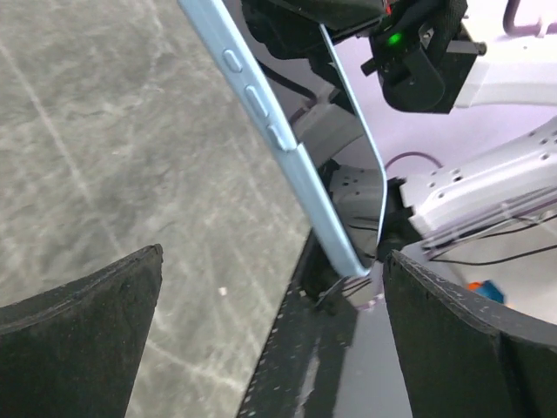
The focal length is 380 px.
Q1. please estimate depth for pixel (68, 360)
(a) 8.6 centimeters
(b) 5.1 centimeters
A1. (a)

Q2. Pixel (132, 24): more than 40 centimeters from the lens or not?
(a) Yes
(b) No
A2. (a)

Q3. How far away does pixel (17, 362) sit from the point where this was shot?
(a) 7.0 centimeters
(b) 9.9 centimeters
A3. (a)

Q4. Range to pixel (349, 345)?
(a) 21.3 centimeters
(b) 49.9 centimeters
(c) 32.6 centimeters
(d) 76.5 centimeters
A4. (b)

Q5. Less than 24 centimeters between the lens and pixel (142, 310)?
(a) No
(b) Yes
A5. (b)

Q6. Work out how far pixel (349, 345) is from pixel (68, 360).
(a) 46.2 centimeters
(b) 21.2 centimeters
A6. (a)

